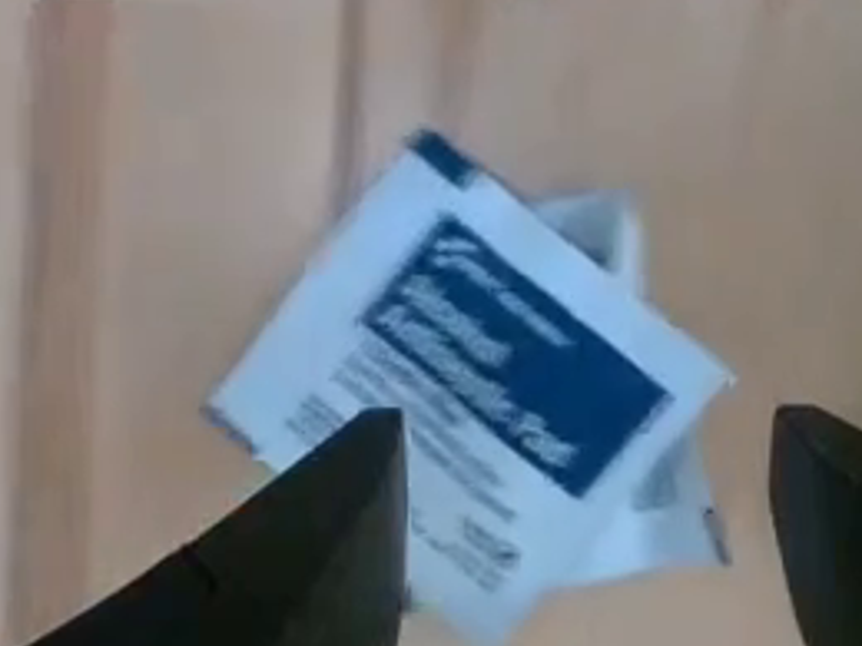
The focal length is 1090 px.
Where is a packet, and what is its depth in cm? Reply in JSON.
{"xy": [465, 369], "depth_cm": 14.0}
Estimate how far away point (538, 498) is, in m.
0.141
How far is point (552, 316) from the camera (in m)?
0.138
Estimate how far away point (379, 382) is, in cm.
14.2
